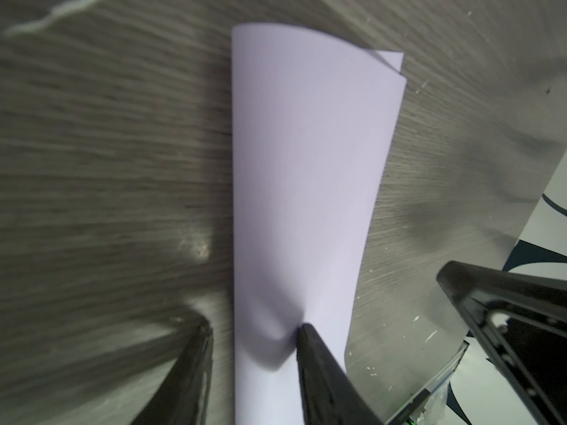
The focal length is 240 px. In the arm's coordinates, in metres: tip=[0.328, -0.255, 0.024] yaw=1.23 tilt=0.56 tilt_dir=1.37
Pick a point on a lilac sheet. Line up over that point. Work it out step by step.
Lilac sheet: pixel (304, 266)
Going straight down, the gripper lands at: (246, 336)
Offset right in the picture ≈ 0.024 m
Offset up in the picture ≈ 0.025 m
Picture right, in the arm's axes = (cos(yaw), sin(yaw)) = (cos(1.23), sin(1.23)) = (0.334, 0.942)
Picture up, in the arm's axes = (-sin(yaw), cos(yaw)) = (-0.942, 0.334)
Move = offset right × picture right + offset up × picture up = 0.024 × (0.334, 0.942) + 0.025 × (-0.942, 0.334) = (-0.016, 0.031) m
New position = tip + move = (0.328, -0.255) + (-0.016, 0.031) = (0.312, -0.224) m
Length of the move = √((-0.016)² + 0.031²) = 0.035 m
Lined up already (within 0.02 m)? 0.035 ≥ 0.02, so no
